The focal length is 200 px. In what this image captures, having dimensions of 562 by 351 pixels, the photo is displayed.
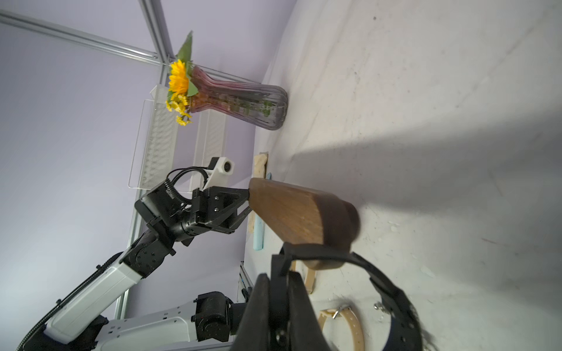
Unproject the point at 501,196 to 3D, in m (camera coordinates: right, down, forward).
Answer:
(0.123, 0.013, 0.108)

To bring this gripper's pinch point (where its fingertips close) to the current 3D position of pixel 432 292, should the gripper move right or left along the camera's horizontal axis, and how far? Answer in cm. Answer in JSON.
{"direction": "right", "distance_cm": 10.5}

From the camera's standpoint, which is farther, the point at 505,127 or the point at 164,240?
the point at 164,240

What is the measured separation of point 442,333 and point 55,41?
46.68 inches

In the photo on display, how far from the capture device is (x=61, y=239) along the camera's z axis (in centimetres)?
65.5

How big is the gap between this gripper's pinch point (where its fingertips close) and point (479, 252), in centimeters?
11.8

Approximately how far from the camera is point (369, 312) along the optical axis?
0.181m

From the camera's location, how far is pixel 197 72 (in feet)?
1.362

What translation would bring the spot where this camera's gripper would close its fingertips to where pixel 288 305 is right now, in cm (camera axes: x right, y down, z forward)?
(0.4, -0.3, -2.1)

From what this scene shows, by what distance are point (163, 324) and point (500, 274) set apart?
0.556 m

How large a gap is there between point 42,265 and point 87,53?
2.284ft

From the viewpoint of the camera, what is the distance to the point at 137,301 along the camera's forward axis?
2.327 feet

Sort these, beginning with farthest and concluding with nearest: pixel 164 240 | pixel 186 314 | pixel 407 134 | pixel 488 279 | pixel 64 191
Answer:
pixel 64 191 > pixel 186 314 > pixel 164 240 > pixel 407 134 > pixel 488 279

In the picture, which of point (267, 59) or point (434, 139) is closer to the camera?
point (434, 139)

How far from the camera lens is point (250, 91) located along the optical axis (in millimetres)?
457

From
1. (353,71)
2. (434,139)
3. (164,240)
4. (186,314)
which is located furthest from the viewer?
(186,314)

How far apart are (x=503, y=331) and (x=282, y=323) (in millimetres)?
122

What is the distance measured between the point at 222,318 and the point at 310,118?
45.4 cm

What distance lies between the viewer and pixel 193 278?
76.5 centimetres

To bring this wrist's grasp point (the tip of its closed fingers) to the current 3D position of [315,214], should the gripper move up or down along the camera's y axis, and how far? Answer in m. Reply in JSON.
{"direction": "up", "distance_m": 0.024}

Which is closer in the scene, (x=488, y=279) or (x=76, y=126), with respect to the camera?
(x=488, y=279)

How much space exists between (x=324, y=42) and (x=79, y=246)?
92.9 cm

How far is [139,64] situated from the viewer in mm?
770

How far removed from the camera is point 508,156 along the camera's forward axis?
10.8 cm

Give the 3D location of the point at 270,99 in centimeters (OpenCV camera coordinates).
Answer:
(-1.6, -15.9, 46.8)

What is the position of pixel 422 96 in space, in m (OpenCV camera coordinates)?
(0.116, -0.056, 0.158)

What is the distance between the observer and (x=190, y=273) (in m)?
0.763
